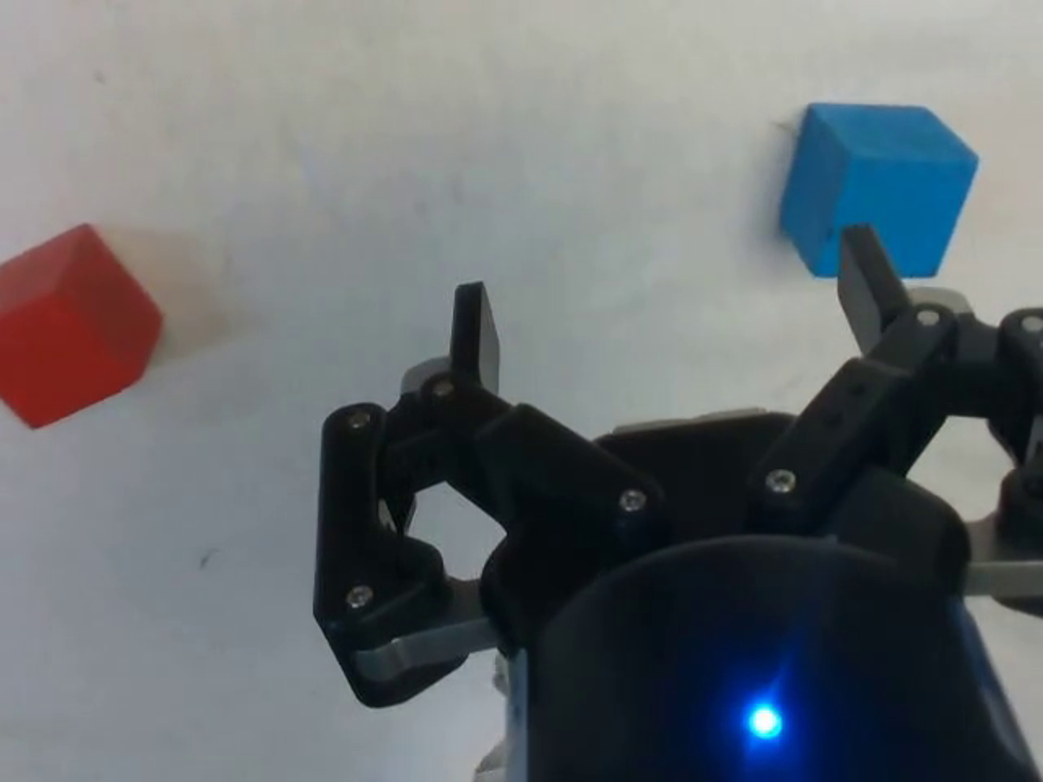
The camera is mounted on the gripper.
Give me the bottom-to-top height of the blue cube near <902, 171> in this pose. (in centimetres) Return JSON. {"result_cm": 4.9}
